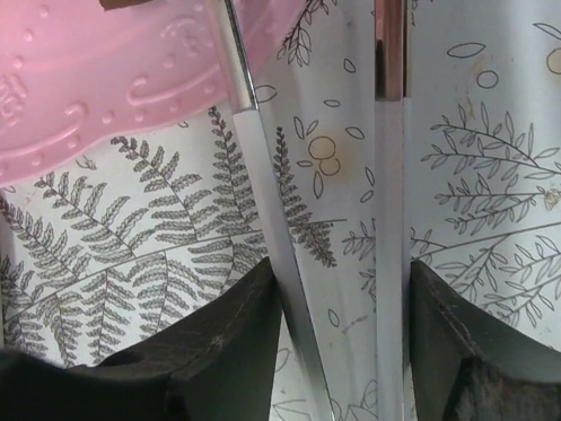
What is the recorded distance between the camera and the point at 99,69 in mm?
169

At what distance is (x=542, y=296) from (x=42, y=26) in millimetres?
190

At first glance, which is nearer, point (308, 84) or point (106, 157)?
point (308, 84)

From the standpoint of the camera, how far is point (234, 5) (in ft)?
0.487

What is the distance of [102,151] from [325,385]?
113 mm

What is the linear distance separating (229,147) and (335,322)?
0.069 meters

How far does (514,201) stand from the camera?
14.5 cm

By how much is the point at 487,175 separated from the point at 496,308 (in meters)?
0.044

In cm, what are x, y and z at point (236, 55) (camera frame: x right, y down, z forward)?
(-1.2, -4.5, 14.4)

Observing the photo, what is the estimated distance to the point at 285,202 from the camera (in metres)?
0.165

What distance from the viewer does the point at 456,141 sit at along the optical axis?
0.486 feet

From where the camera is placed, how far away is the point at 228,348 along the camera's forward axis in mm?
84

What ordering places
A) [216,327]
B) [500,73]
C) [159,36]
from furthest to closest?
[159,36] > [500,73] > [216,327]

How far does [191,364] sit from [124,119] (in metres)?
0.105

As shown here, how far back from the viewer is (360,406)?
0.546ft

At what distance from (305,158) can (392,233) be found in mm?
38

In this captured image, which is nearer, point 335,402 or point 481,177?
point 481,177

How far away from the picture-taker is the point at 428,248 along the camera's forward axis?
154 mm

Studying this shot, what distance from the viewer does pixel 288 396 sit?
0.568 feet

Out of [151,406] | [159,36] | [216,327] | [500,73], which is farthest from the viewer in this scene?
[159,36]

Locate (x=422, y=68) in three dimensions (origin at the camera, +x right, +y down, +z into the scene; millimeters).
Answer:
(45, -45, 149)

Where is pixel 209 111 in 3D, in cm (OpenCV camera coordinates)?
(-2.3, -3.3, 16.9)

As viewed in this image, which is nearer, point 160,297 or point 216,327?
point 216,327
